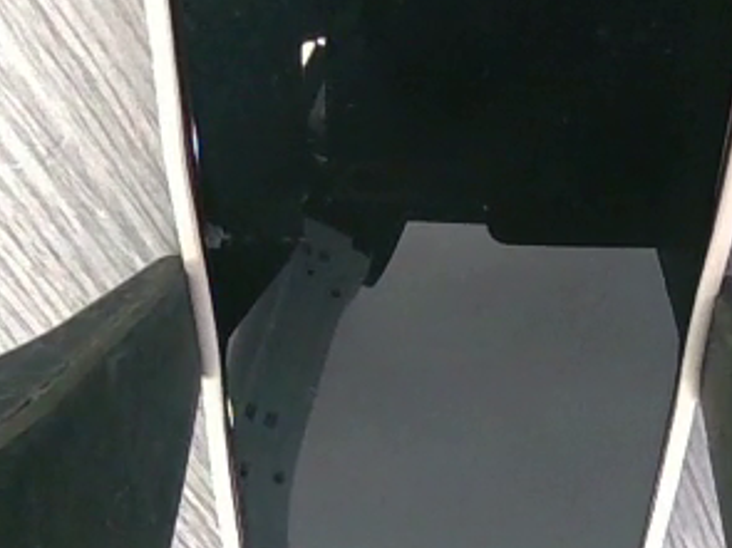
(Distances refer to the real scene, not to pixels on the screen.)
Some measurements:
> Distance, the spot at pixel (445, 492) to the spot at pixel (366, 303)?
Approximately 4.1 cm.
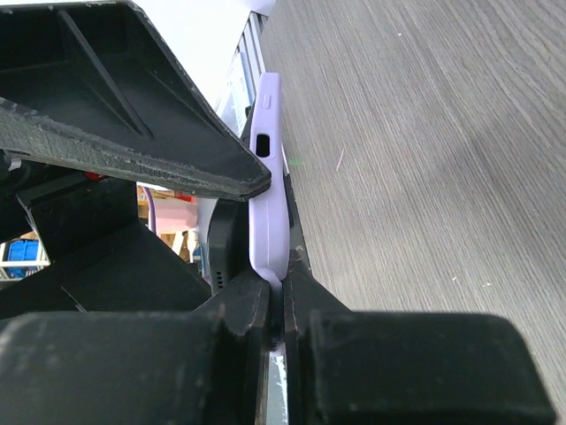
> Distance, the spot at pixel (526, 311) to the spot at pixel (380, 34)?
Approximately 25.1 cm.
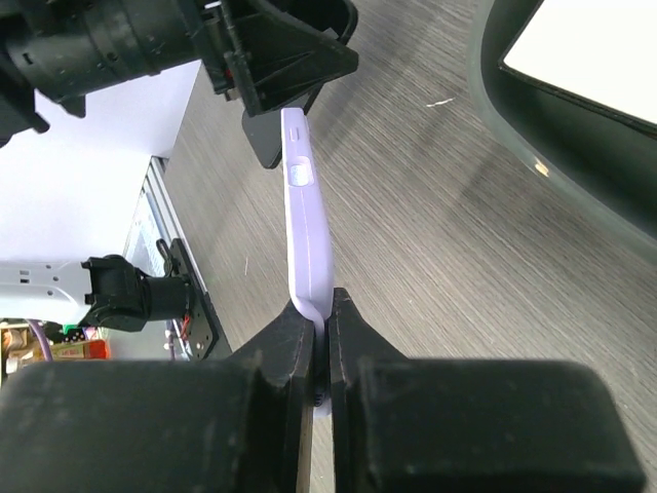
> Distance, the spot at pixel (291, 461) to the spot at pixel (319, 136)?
Approximately 35.2 cm.
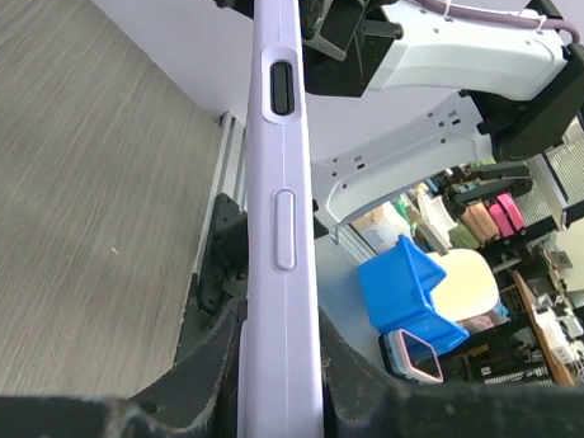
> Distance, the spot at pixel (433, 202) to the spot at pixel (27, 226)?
Approximately 131.7 cm.
